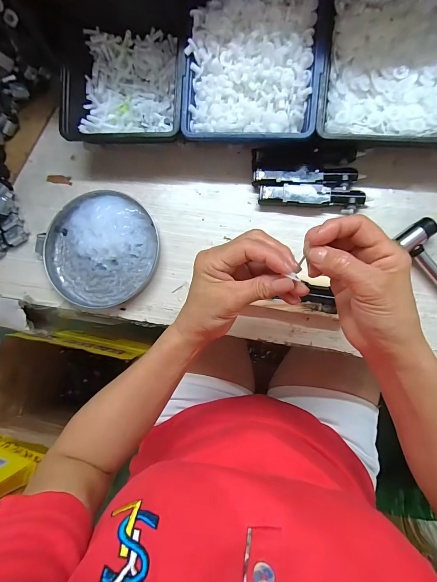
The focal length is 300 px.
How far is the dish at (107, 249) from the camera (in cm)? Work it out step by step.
Edges: (100, 190), (100, 310)
Actual size ~ 15.1 cm
Size in the image = 310 - 190 = 120 px
Distance from the camera = focal length * actual size / size in the image = 300 * 15.1 / 120 = 37.8 cm
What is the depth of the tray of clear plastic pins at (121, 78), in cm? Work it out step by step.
Edges: (61, 85), (182, 85)
Actual size ~ 15.0 cm
Size in the image = 182 - 61 = 121 px
Distance from the camera = focal length * actual size / size in the image = 300 * 15.0 / 121 = 37.2 cm
